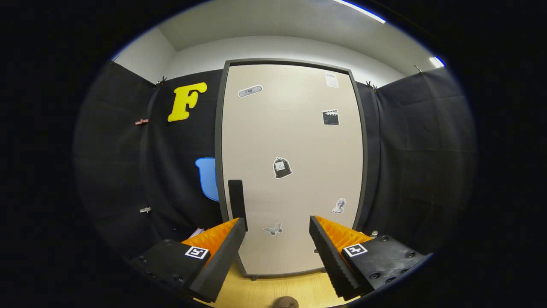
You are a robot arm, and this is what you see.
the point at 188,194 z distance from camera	72.2 centimetres
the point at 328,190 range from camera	31.2 centimetres
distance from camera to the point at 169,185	68.6 centimetres
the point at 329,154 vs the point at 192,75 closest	the point at 329,154
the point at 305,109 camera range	30.1 centimetres
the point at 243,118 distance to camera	29.5 centimetres
